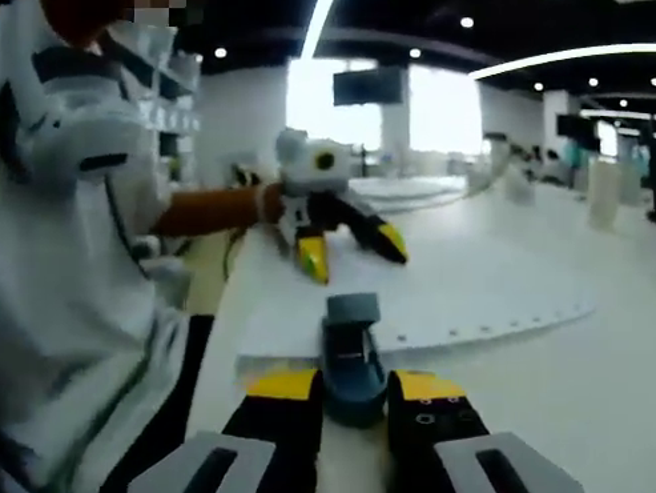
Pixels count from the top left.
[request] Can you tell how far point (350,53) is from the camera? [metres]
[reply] about 4.068 metres
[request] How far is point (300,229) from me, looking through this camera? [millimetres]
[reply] about 288 millimetres
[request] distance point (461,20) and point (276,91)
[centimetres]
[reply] about 313.6 centimetres
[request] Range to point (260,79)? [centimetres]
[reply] about 401.9 centimetres
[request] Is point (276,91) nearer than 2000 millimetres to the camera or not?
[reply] nope
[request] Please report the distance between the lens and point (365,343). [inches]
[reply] about 5.0 inches
